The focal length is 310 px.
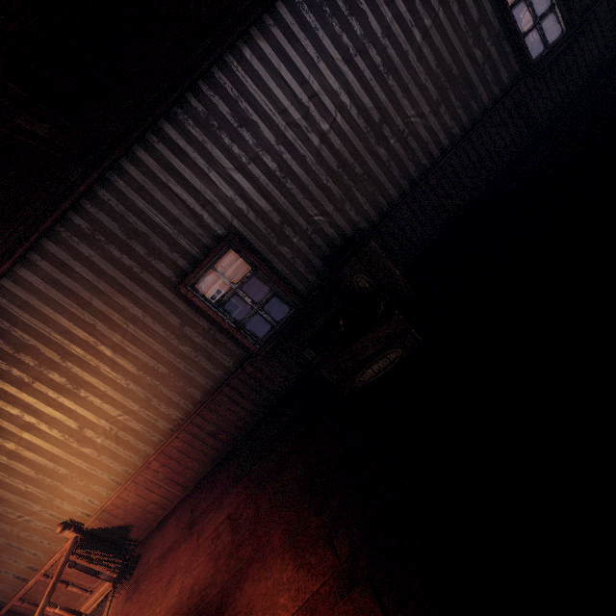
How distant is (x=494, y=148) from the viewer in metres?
4.86

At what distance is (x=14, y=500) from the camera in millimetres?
4293

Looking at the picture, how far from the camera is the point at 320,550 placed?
8.75 ft

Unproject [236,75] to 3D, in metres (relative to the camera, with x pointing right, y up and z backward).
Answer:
(-0.88, 2.85, -3.77)

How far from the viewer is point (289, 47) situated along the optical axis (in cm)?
385

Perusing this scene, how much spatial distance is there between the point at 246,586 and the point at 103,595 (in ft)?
11.7

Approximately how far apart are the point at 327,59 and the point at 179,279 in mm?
3470

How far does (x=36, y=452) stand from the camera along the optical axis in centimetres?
422

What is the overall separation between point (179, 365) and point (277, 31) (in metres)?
4.52

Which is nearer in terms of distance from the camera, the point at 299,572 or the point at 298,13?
the point at 299,572

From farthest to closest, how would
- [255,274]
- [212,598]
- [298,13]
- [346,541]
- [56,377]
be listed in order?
[255,274]
[56,377]
[298,13]
[212,598]
[346,541]

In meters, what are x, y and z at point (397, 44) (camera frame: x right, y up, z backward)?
(1.22, 3.56, -4.16)

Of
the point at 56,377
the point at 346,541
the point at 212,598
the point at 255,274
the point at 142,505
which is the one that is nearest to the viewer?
the point at 346,541

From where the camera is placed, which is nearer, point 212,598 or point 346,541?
point 346,541

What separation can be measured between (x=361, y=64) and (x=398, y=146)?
1.16 metres

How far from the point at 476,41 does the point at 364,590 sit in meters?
6.57

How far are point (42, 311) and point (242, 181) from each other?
118 inches

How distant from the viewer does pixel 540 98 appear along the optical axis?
4859 mm

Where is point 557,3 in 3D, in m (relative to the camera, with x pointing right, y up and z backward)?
(3.74, 4.56, -4.61)

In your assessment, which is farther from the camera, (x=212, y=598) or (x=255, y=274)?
(x=255, y=274)

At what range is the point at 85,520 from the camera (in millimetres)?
4625

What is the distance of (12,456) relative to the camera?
415 cm

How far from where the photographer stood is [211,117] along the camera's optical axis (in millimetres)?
3811
